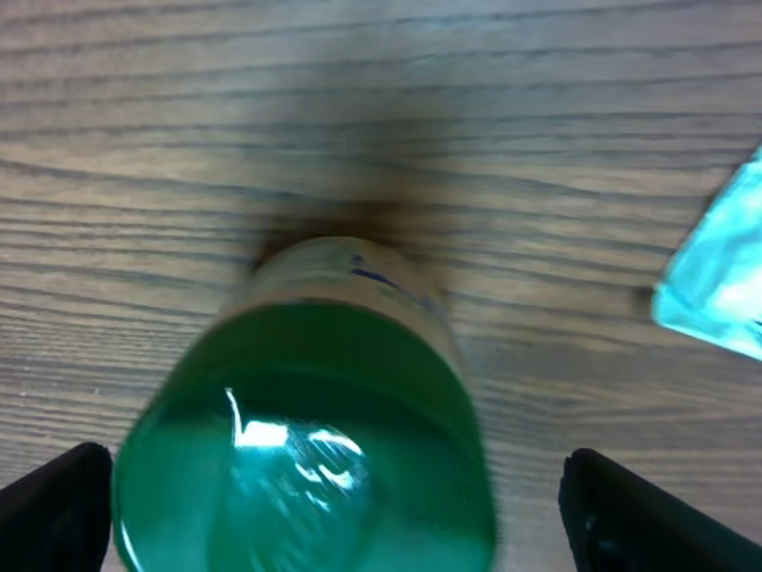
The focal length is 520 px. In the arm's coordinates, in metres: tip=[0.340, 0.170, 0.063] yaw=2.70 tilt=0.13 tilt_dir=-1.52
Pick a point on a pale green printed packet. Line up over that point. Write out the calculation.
Pale green printed packet: pixel (756, 286)
Going straight down, the gripper lands at: (340, 472)
Gap right in the image ≈ 0.102 m
Gap up in the image ≈ 0.022 m
Image right, in the arm's axes = (cos(yaw), sin(yaw)) = (cos(2.70), sin(2.70)) = (-0.904, 0.427)
Image up, in the arm's axes = (-sin(yaw), cos(yaw)) = (-0.427, -0.904)
Move = gap right × image right + gap up × image up = 0.102 × (-0.904, 0.427) + 0.022 × (-0.427, -0.904) = (-0.102, 0.024) m
New position = tip + move = (0.340, 0.170) + (-0.102, 0.024) = (0.238, 0.194) m
Distance to move = √((-0.102)² + 0.024²) = 0.105 m
Already lined up (within 0.02 m)? 0.105 ≥ 0.02, so no
